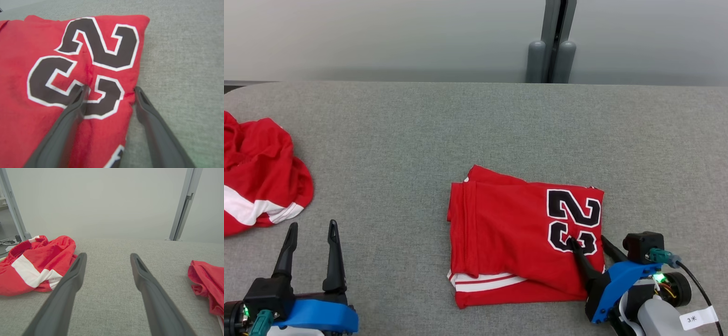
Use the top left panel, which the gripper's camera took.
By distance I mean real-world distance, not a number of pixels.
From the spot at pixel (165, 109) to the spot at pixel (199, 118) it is 22 mm.
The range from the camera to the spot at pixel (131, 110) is 87 mm.
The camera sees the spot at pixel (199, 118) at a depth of 76 mm.
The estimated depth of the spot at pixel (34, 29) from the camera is 135 mm.
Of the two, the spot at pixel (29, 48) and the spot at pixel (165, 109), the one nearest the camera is the spot at pixel (165, 109).
